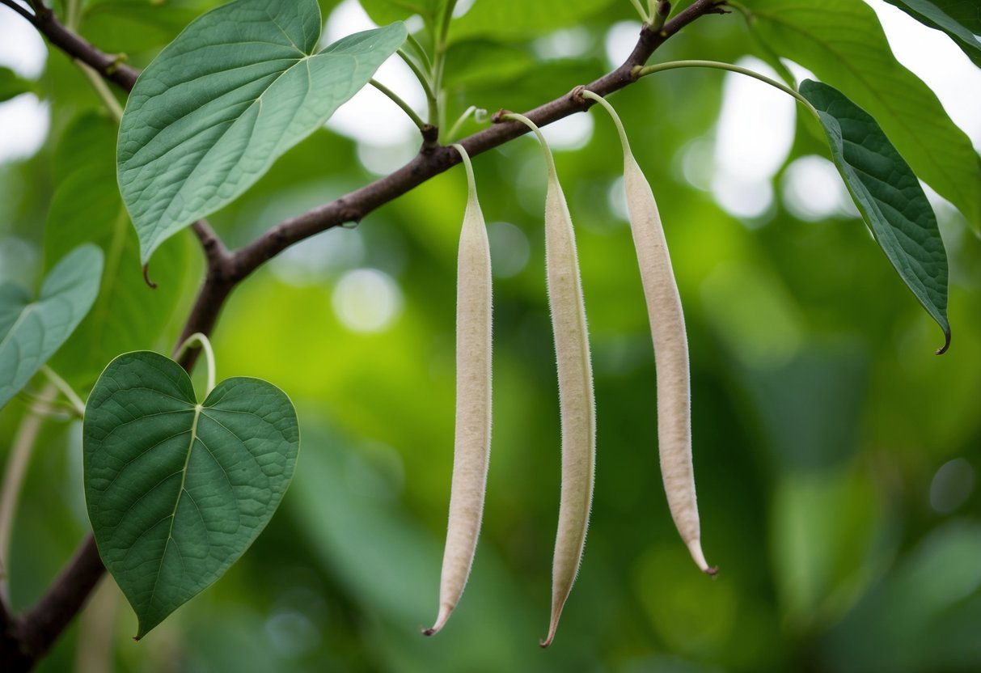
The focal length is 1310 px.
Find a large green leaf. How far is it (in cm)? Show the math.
Position in the image: (180, 477)
Endpoints: (141, 636), (188, 377)
Span in pixels = √((188 − 141)² + (636 − 377)²) = 263 px
Real span ≈ 10.2 cm
Depth = focal length × real span / span in pixels = 1310 × 10.2 / 263 = 50.8 cm
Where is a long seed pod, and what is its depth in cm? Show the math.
Position in the image: (566, 385)
Endpoints: (526, 118), (554, 636)
Span in pixels = √((554 − 526)² + (636 − 118)²) = 519 px
Real span ≈ 19.2 cm
Depth = focal length × real span / span in pixels = 1310 × 19.2 / 519 = 48.5 cm
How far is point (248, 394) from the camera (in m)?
0.52
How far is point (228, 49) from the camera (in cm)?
50.7
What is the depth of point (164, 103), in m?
0.49
